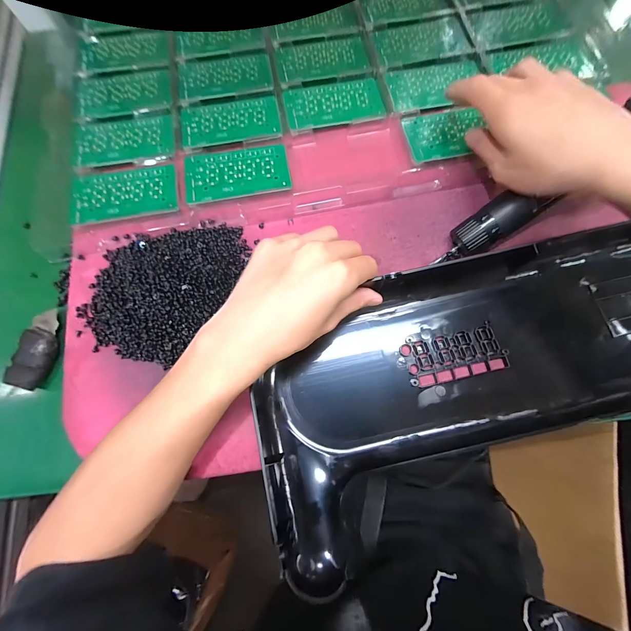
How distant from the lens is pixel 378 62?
348 mm

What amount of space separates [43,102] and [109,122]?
0.098 m

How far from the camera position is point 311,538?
22.2 centimetres

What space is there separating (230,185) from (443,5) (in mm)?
351

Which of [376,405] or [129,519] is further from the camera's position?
[376,405]

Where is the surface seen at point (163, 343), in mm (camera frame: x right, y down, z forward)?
(-133, 24, 265)

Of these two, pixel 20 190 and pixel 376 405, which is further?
pixel 20 190

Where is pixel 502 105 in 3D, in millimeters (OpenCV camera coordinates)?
(140, -157, 227)

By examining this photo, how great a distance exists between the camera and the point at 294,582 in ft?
0.679

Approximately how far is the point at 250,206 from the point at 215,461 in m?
0.238

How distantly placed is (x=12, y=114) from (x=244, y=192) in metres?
0.310

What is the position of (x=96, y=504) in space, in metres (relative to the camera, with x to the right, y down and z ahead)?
(-0.145, 0.125, 0.200)

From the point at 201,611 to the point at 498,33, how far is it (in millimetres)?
1178

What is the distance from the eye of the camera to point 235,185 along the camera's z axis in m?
0.307

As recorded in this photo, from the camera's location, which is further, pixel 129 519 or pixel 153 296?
pixel 153 296

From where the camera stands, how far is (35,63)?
0.371m

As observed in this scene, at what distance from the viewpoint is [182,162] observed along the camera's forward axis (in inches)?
12.39

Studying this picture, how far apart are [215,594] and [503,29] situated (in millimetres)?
1199

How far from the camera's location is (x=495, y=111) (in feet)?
0.762

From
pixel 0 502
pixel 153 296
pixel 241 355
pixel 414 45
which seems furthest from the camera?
pixel 414 45

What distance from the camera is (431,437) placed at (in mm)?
247

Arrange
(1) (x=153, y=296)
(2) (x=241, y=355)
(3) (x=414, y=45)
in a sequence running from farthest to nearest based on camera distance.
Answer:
1. (3) (x=414, y=45)
2. (1) (x=153, y=296)
3. (2) (x=241, y=355)

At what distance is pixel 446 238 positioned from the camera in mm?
295
